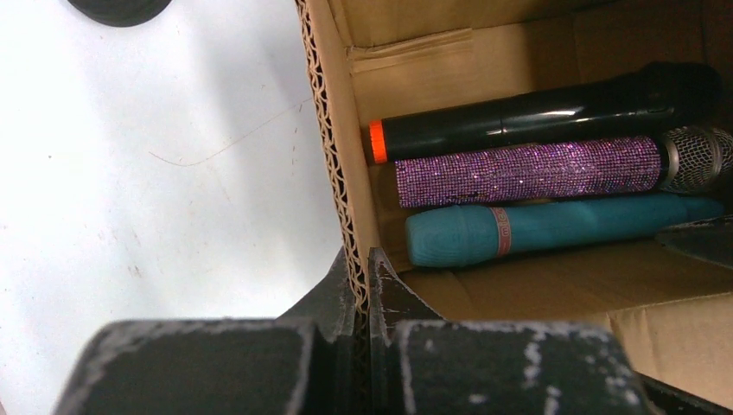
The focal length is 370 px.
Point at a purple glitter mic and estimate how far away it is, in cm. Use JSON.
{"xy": [609, 166], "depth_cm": 25.2}
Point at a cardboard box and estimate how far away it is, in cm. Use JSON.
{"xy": [408, 56], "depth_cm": 30.0}
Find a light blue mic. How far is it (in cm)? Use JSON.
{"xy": [459, 235], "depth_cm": 25.7}
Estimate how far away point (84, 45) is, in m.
0.326
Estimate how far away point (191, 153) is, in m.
0.326
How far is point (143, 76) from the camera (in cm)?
32.5
